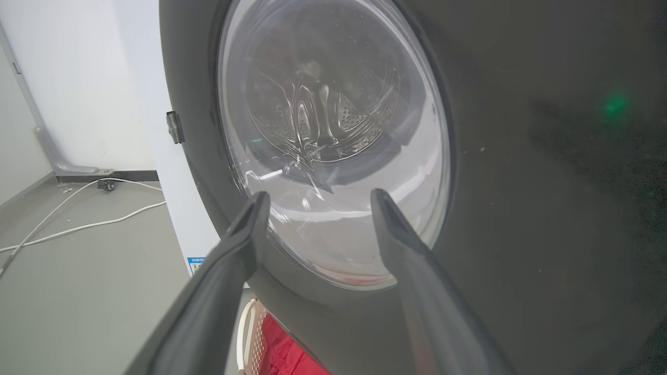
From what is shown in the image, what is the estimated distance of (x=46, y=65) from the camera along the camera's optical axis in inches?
31.33

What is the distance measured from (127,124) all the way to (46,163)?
36.1 cm

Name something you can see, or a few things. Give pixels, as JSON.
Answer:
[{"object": "door", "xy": [521, 182]}]

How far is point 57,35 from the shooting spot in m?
0.76

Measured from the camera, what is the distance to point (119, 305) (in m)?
0.60

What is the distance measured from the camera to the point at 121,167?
1028 millimetres

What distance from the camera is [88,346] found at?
515 millimetres

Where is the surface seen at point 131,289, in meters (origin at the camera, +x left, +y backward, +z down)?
(0.509, -0.639, 0.281)

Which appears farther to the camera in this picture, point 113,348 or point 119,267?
point 119,267

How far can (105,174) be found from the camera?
1002mm

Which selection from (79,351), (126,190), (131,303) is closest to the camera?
(79,351)

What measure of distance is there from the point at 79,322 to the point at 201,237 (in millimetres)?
374

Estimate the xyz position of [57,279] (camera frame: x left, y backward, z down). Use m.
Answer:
(0.729, -0.645, 0.266)

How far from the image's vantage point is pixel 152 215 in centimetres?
89.6

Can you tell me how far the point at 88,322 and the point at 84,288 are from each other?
0.12 meters

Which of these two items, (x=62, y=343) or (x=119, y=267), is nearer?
(x=62, y=343)

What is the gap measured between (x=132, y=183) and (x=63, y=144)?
27.1 centimetres

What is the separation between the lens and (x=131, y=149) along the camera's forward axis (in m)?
0.99
